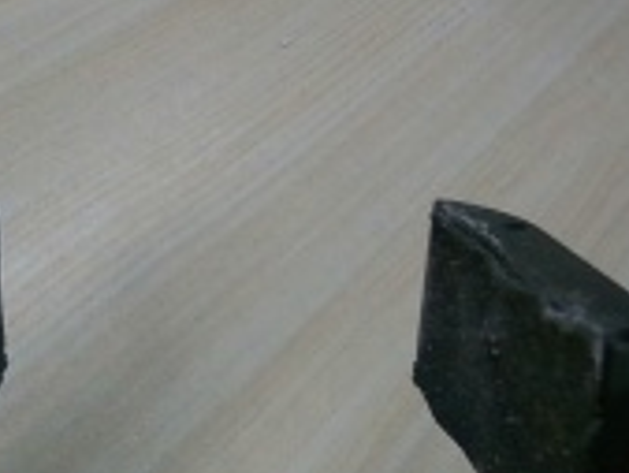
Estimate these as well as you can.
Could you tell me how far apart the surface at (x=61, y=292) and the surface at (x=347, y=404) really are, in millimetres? 63
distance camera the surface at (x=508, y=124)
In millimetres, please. 232
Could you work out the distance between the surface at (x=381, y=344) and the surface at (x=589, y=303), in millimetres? 102
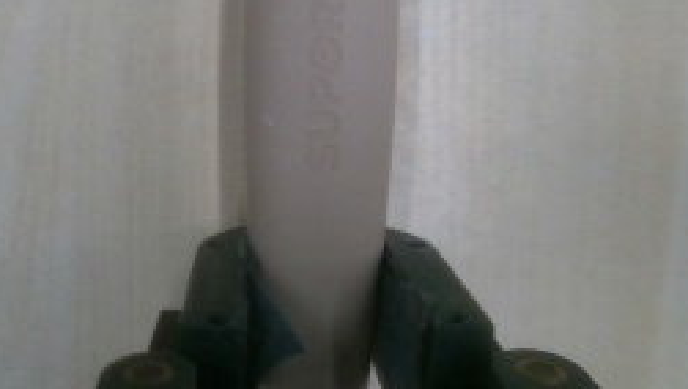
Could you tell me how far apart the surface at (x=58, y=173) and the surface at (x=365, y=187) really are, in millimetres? 58
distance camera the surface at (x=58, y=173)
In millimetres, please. 103
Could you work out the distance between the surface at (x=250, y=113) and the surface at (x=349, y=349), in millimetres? 37
